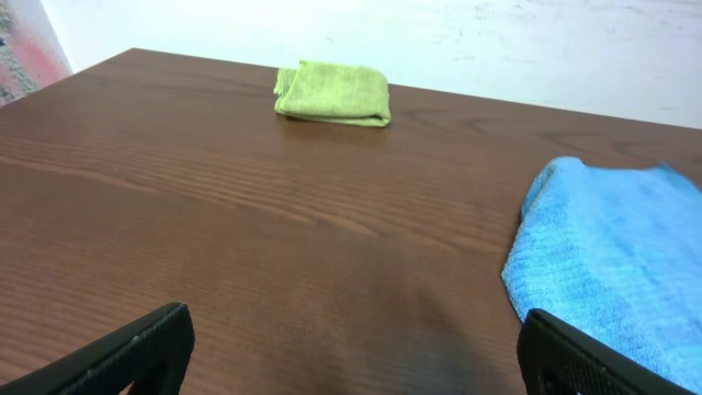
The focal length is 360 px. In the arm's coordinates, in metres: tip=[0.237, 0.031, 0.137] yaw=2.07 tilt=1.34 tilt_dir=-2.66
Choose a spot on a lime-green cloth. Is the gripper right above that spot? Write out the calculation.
Lime-green cloth: pixel (330, 92)
Where the gripper would land: below the picture
Error right in the picture: about -0.023 m
Error up in the picture: about 0.402 m
Picture right, in the arm's axes = (cos(yaw), sin(yaw)) = (cos(2.07), sin(2.07)) = (-0.479, 0.878)
Picture up, in the arm's axes = (-sin(yaw), cos(yaw)) = (-0.878, -0.479)
Move = error right * picture right + error up * picture up = -0.023 * (-0.479, 0.878) + 0.402 * (-0.878, -0.479) = (-0.342, -0.213) m
New position = tip + move = (0.237, 0.031) + (-0.342, -0.213) = (-0.105, -0.182) m
Length of the move = sqrt((-0.342)^2 + (-0.213)^2) = 0.403 m
Lined up (within 0.02 m)? 0.403 >= 0.02, so no
